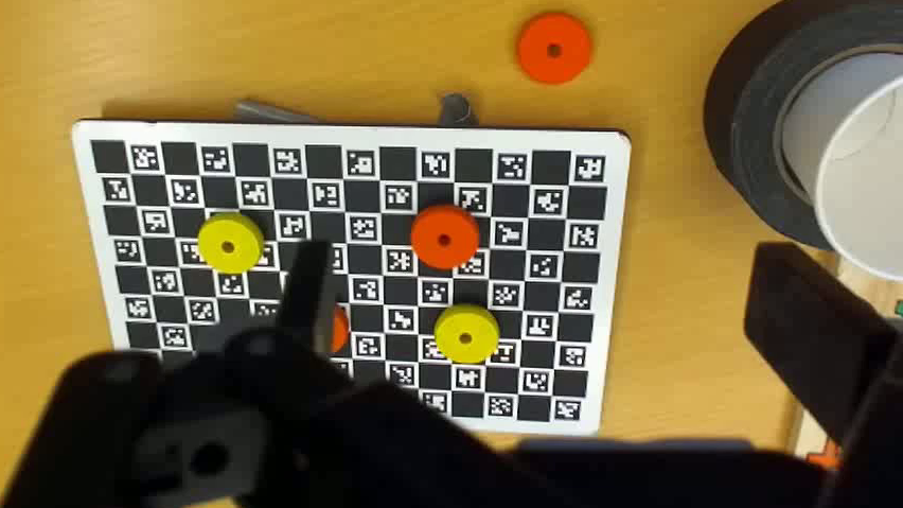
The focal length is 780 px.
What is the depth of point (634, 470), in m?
0.09
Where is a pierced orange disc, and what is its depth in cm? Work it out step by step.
Location: (551, 44)
Edge pixels: (517, 47), (591, 47)
Span in pixels = 591 - 517 = 74 px
Actual span: about 3.7 cm
Distance from the camera = focal length * actual span / span in pixels = 780 * 3.7 / 74 = 39.0 cm
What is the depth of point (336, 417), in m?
0.09
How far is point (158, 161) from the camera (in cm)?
42.7
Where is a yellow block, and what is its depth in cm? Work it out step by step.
Location: (466, 325)
Edge pixels: (435, 334), (498, 334)
Span in pixels = 498 - 435 = 63 px
Actual span: about 3.6 cm
Distance from the camera = focal length * actual span / span in pixels = 780 * 3.6 / 63 = 44.6 cm
